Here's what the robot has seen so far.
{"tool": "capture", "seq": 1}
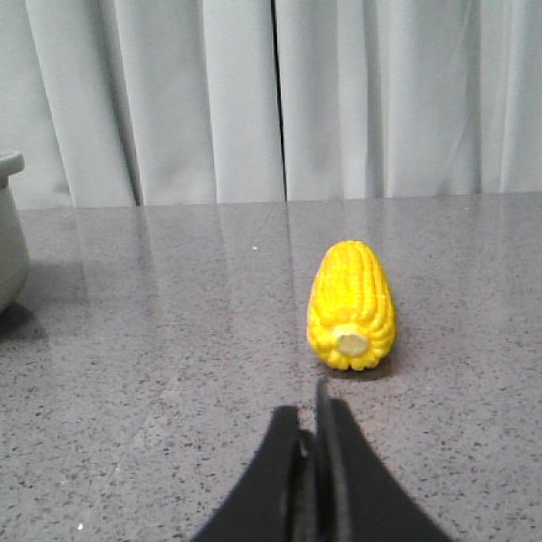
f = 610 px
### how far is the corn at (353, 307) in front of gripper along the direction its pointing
21 centimetres

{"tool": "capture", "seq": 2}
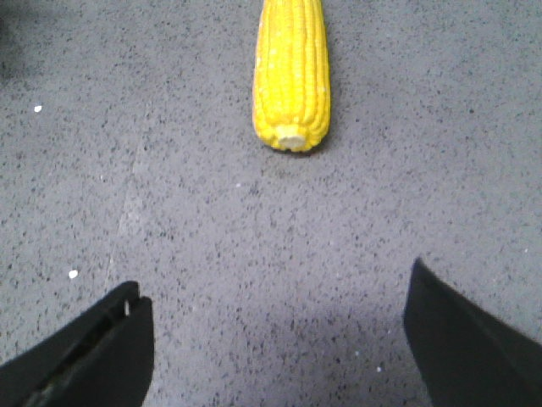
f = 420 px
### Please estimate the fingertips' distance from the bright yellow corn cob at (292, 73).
19 centimetres

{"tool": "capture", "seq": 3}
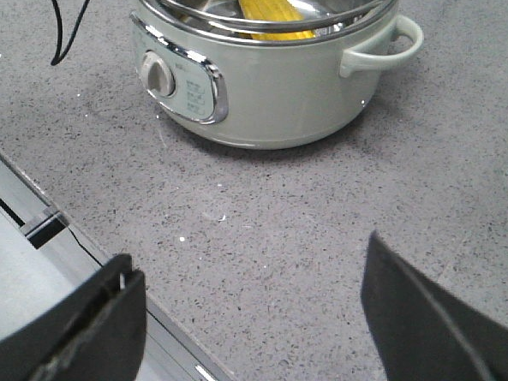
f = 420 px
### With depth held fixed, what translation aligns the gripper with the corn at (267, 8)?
2 centimetres to the right and 7 centimetres up

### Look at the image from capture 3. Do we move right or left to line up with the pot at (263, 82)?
right

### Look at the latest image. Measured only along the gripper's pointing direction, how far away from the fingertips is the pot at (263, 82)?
23 centimetres

